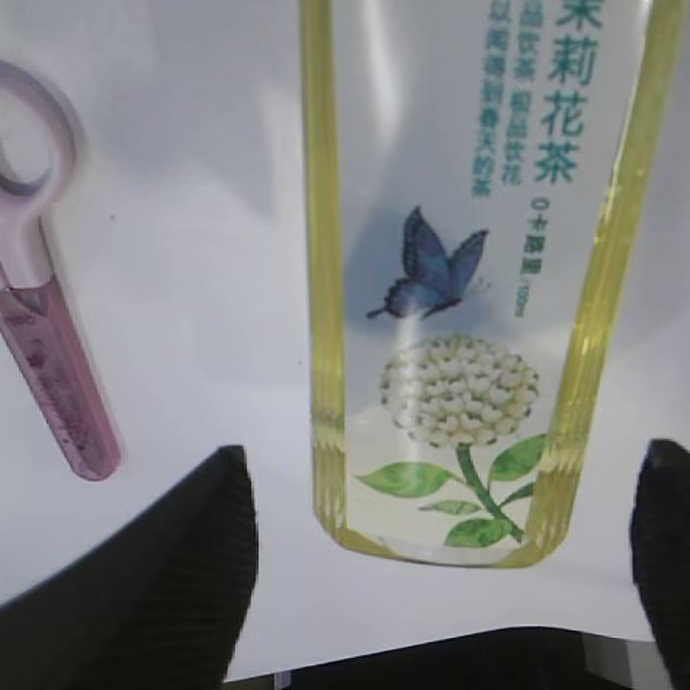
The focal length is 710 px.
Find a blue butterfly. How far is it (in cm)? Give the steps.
Position in the image: (433, 286)
Edge pixels: (403, 264), (465, 289)
Span in pixels = √((465 - 403)² + (289 - 264)²) = 67 px
Real span ≈ 1.1 cm
Distance from the camera = focal length × real span / span in pixels = 710 × 1.1 / 67 = 11.7 cm
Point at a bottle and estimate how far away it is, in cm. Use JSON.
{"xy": [481, 127], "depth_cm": 10.3}
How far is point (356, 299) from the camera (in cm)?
12.1
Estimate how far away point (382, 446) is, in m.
0.136
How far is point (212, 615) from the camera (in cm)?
9.9
